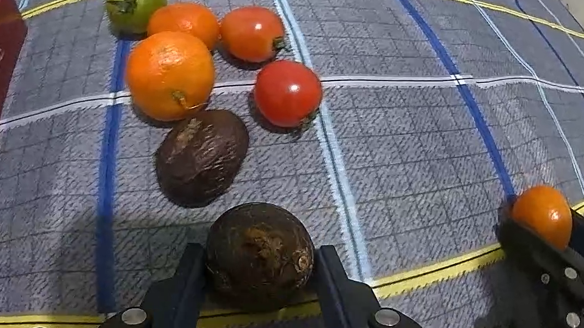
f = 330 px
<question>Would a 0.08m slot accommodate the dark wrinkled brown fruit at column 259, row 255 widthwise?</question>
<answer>Yes</answer>
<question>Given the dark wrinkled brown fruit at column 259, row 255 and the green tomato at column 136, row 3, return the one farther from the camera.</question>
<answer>The green tomato, by depth.</answer>
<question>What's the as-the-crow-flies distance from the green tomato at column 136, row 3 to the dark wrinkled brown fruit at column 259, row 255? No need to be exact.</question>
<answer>15cm</answer>
